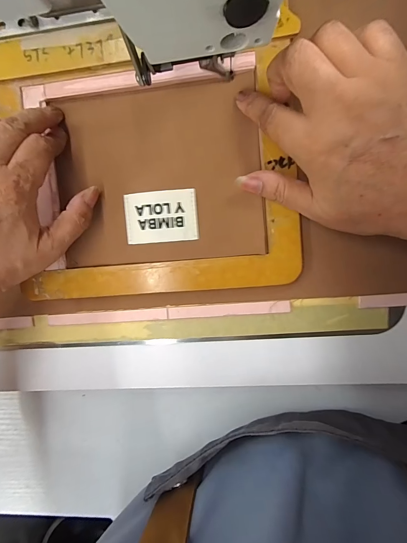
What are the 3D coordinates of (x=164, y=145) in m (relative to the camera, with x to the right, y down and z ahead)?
(-0.031, -0.101, 0.235)

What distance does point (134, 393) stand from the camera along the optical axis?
290 mm

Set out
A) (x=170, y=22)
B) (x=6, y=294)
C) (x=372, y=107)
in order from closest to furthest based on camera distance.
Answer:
1. (x=170, y=22)
2. (x=372, y=107)
3. (x=6, y=294)

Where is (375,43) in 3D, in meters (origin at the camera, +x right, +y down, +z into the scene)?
(0.097, -0.129, 0.165)

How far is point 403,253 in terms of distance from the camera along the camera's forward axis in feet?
0.731

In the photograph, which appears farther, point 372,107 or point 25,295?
point 25,295

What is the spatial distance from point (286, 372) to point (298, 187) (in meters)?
0.163

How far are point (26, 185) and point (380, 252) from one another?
0.260 metres

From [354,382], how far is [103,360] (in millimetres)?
224

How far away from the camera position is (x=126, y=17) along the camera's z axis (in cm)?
12.3

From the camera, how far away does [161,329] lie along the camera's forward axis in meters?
0.250

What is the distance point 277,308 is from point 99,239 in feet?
0.524

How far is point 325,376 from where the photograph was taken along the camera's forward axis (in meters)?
0.262

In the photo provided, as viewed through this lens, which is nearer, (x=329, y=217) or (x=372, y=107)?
(x=372, y=107)

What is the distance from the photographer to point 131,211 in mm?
243

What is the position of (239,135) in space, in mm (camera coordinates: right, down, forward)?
(28, -106, 229)

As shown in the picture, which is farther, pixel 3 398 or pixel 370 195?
pixel 3 398

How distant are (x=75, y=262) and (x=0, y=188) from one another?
3.28 inches

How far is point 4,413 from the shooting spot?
32.9 centimetres

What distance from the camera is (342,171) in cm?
17.6

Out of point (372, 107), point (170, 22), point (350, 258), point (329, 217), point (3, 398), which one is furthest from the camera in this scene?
point (3, 398)

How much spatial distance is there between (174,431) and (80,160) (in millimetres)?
262

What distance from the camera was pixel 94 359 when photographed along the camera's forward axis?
0.268 m
